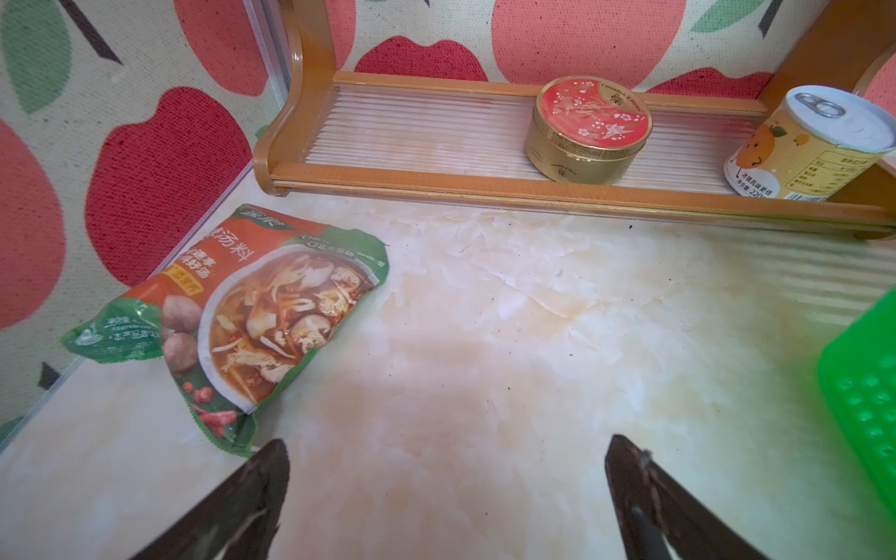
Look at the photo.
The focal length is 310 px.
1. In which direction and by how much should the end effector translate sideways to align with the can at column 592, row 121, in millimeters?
Right: 124 millimeters.
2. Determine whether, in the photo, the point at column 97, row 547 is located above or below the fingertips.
Below.
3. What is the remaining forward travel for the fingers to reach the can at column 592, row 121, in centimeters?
22.3 centimeters.
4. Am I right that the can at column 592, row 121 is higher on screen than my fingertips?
Yes.
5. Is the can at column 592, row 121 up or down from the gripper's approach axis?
Up.
